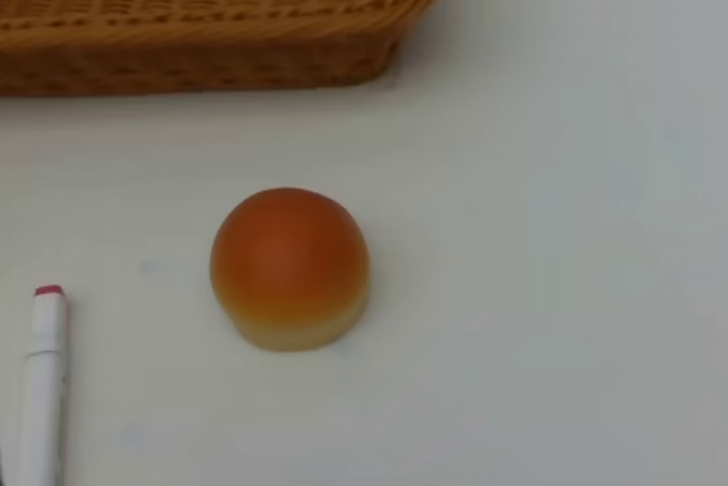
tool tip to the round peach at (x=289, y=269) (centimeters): 29.0
